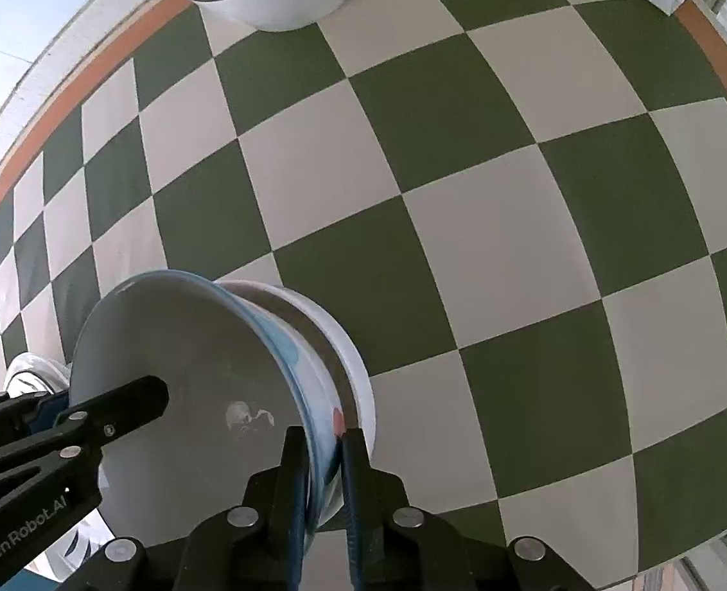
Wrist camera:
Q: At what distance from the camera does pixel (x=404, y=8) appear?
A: From the viewpoint of this photo, pixel (x=404, y=8) is 197 mm away.
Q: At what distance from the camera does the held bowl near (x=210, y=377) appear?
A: From the viewpoint of this photo, the held bowl near (x=210, y=377) is 144 mm away.
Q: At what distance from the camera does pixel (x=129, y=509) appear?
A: From the viewpoint of this photo, pixel (x=129, y=509) is 122 mm away.
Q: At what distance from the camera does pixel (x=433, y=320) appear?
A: From the viewpoint of this photo, pixel (x=433, y=320) is 188 mm away.
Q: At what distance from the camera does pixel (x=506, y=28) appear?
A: From the viewpoint of this photo, pixel (x=506, y=28) is 180 mm away.
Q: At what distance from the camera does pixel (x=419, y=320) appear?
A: From the viewpoint of this photo, pixel (x=419, y=320) is 190 mm away.
